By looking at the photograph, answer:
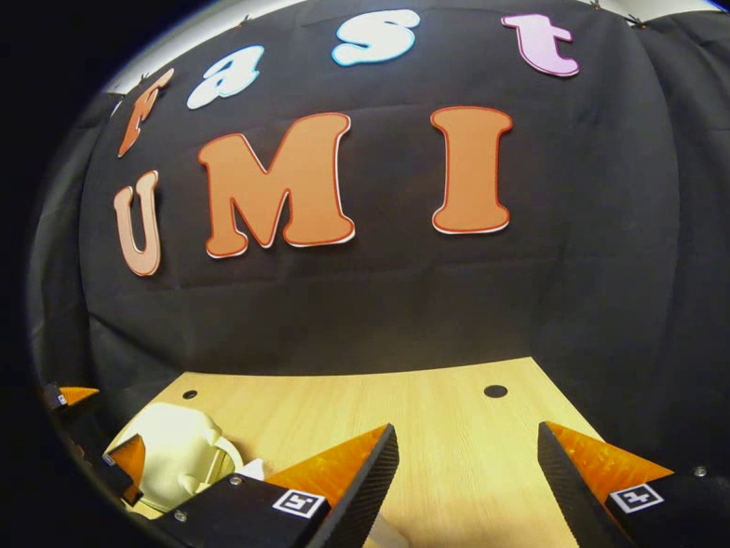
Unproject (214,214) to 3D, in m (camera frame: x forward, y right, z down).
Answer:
(0.601, -0.347, -0.150)

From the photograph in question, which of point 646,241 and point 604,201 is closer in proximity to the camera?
point 646,241

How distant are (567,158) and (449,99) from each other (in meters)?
0.29

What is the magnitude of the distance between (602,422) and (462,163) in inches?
32.01

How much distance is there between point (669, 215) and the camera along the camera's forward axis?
347 mm

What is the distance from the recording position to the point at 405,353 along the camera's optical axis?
2.215ft

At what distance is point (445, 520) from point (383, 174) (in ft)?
2.13

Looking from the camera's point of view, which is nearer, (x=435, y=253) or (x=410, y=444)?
(x=410, y=444)

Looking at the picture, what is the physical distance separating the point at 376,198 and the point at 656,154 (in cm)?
59.5

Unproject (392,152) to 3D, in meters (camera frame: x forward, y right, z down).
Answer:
(0.527, 0.037, -0.260)

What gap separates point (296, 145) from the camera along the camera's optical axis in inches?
21.13

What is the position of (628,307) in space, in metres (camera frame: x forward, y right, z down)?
(0.453, 0.553, 0.072)

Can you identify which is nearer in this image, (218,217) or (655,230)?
(655,230)

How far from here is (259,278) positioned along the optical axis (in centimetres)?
64.2

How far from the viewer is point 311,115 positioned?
516 millimetres

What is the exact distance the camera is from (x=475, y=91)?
0.47m

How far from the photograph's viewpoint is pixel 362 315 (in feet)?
2.13

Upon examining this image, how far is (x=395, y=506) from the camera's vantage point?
30.8 centimetres

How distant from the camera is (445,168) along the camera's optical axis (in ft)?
1.73

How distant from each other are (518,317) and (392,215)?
384mm

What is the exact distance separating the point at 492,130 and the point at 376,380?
2.209ft
